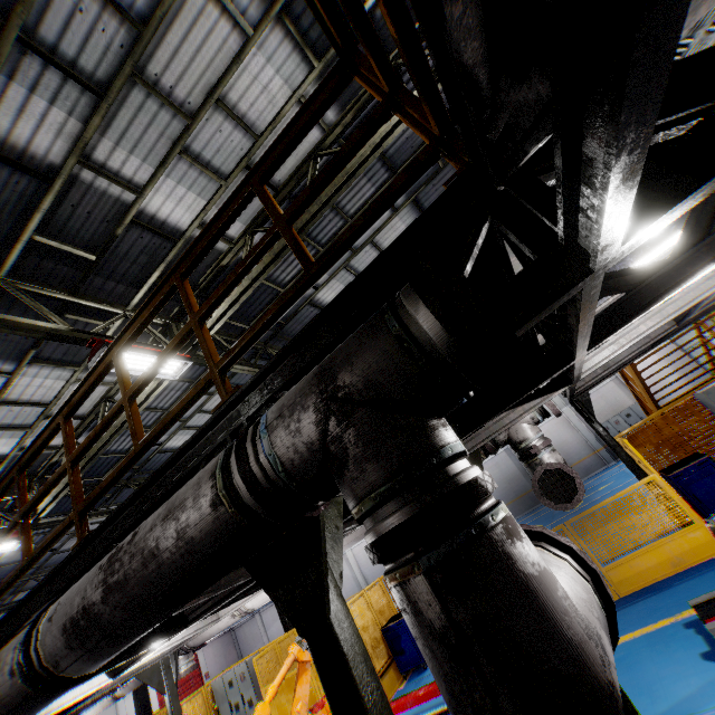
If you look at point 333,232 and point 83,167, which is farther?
point 333,232

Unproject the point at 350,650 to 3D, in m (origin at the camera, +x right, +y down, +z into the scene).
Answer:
(-0.04, 1.42, 1.73)

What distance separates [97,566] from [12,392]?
8092 mm

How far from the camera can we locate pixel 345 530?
18.3 ft

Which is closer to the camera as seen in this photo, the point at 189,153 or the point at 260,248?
the point at 260,248

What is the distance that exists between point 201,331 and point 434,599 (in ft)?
7.53

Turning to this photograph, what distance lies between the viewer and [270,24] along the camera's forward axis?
4.93 m

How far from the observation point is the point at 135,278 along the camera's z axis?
6.90 meters

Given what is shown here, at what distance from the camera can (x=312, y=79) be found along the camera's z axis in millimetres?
5648

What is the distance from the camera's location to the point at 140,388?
2.96 metres

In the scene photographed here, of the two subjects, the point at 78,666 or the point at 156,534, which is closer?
the point at 156,534

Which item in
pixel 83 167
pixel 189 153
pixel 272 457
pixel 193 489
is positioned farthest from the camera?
pixel 189 153

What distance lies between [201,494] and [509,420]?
183 inches

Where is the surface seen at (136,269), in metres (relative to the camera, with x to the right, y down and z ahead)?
(-4.18, -1.66, 6.77)

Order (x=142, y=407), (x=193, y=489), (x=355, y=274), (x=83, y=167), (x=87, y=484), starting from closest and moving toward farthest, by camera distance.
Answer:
(x=193, y=489) → (x=83, y=167) → (x=142, y=407) → (x=355, y=274) → (x=87, y=484)

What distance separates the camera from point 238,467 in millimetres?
1470

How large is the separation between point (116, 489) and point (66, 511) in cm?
161

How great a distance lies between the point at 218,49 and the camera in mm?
4863

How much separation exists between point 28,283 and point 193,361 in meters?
2.97

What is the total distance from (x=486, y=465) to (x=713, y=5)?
87.6ft

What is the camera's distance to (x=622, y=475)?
56.3 feet

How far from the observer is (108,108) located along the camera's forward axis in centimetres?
473

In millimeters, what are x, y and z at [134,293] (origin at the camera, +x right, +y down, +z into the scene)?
(-4447, -1282, 7133)
